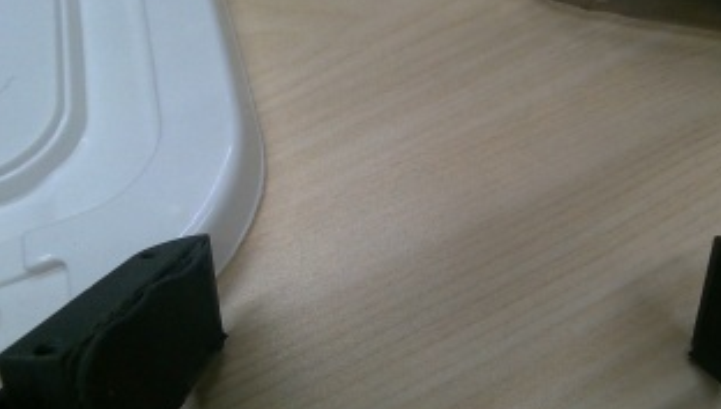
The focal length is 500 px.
What distance separates the white lid at (49, 128) from the camera?
(A) 0.23 m
(B) 0.43 m
(C) 0.12 m

(C) 0.12 m

Looking at this photo, what's the depth of the point at (592, 139)?
(A) 0.49 m
(B) 0.24 m
(C) 0.11 m

(C) 0.11 m

Estimate the camera's range to the point at (428, 19).
(A) 0.25 m
(B) 0.14 m

(B) 0.14 m

Which is nearer in depth, the point at (132, 12) or the point at (123, 169)?
(A) the point at (132, 12)
(B) the point at (123, 169)

(B) the point at (123, 169)

I want to know how far the point at (17, 174) is from the camera.
(A) 0.23 m
(B) 0.11 m
(C) 0.92 m
(D) 0.46 m

(B) 0.11 m

Checking: how far is the point at (19, 192) from my camera right now?
(A) 0.11 m
(B) 0.03 m
(C) 0.06 m

(A) 0.11 m

